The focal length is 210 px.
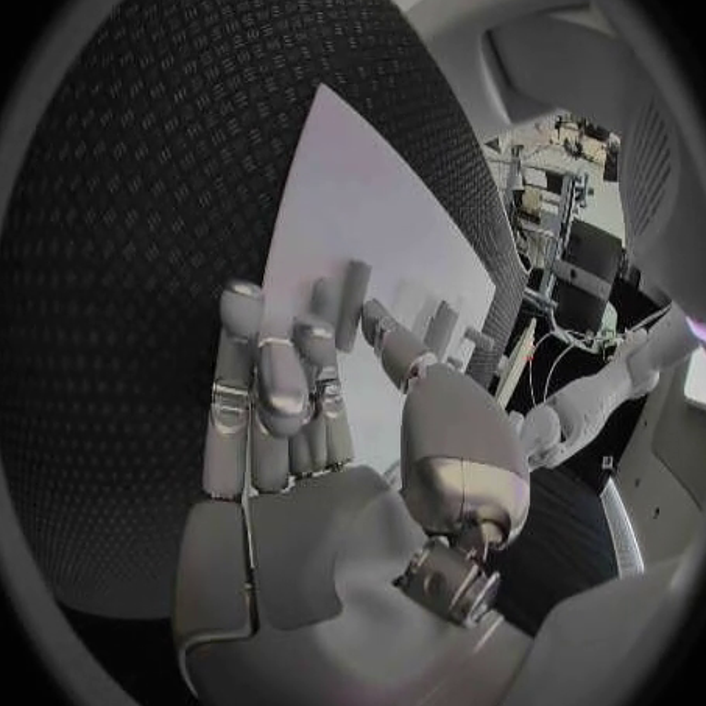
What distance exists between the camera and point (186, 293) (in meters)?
0.087

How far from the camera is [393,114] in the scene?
10.8 centimetres

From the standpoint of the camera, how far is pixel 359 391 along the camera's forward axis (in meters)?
0.190

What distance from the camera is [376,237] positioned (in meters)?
0.139

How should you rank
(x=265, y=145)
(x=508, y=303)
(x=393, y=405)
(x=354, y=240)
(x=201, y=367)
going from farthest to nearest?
1. (x=508, y=303)
2. (x=393, y=405)
3. (x=354, y=240)
4. (x=201, y=367)
5. (x=265, y=145)

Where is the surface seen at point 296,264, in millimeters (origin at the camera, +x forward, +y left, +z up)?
(114, 32, 41)

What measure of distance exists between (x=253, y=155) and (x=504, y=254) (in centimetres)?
42.4

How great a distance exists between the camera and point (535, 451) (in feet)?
1.023

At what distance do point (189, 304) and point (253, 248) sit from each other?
0.139 ft

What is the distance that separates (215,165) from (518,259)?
1.923 ft

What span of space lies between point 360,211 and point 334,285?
44mm

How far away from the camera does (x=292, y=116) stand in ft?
0.267

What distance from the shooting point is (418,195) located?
0.148m

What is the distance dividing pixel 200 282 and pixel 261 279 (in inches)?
1.33

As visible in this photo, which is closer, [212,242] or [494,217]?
[212,242]

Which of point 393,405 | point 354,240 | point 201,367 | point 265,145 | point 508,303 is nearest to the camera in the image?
point 265,145

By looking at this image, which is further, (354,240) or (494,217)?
(494,217)

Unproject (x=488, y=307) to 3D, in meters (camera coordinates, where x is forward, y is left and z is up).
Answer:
(0.338, -0.252, 0.066)

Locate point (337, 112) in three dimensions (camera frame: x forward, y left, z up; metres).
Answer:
(0.090, 0.009, 0.111)

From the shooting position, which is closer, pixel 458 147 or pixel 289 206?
pixel 289 206

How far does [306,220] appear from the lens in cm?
10.7

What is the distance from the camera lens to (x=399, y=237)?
0.152 meters

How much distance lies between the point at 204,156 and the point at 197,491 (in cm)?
18.5
